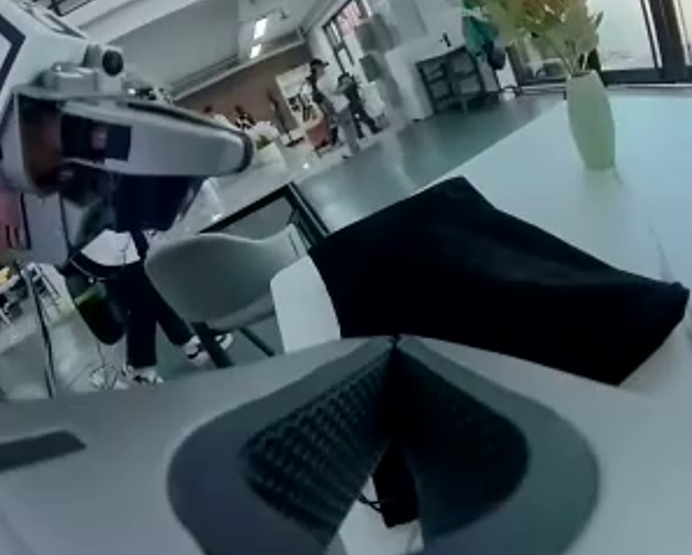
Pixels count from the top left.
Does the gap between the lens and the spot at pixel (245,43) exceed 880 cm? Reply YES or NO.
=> NO.
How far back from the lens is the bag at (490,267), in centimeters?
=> Estimated at 27.6 cm.
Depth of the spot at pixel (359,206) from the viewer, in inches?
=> I'd estimate 107.9 in.
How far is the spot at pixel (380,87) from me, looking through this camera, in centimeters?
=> Estimated at 433.1 cm.
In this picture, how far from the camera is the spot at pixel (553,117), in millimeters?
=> Approximately 549 mm.
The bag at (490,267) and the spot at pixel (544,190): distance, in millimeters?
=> My estimate is 212 mm.
